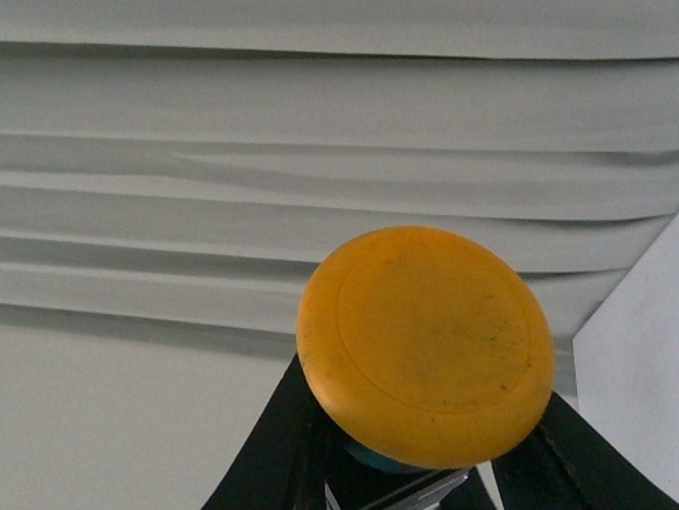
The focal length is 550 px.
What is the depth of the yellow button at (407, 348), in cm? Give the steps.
Physical size ≈ 3.5 cm
Endpoints: (298, 348), (552, 348)
Size in the image = 552 - 298 = 254 px
Distance from the camera = focal length * physical size / size in the image = 550 * 3.5 / 254 = 7.6 cm
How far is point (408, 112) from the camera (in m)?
0.456
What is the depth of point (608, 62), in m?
0.412
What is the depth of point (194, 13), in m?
0.383
